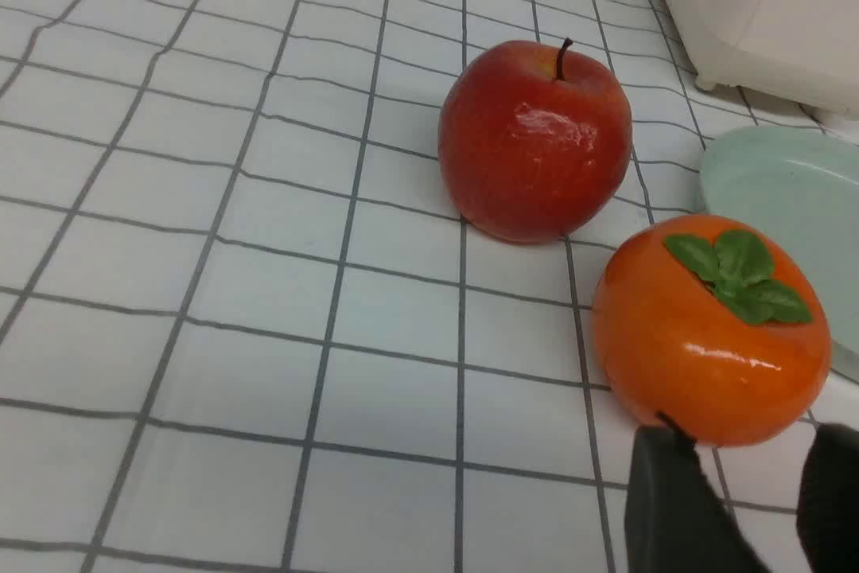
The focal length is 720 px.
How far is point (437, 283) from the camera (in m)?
0.276
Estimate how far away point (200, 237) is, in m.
0.259
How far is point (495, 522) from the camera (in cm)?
21.5
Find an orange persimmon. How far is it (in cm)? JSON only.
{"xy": [712, 333], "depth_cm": 21.9}
